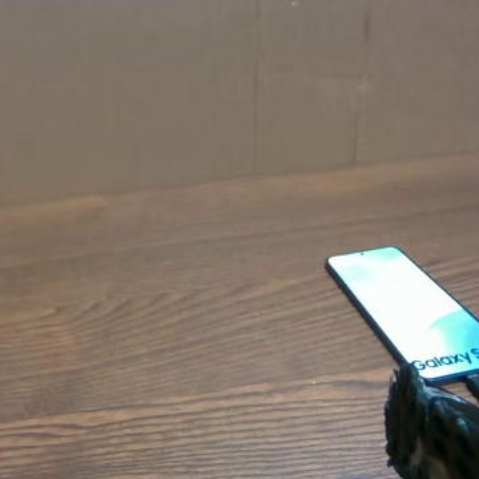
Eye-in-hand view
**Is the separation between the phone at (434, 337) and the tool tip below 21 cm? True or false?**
false

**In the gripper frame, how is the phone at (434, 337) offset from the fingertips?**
right: 18.2 cm, down: 13.3 cm, forward: 18.4 cm

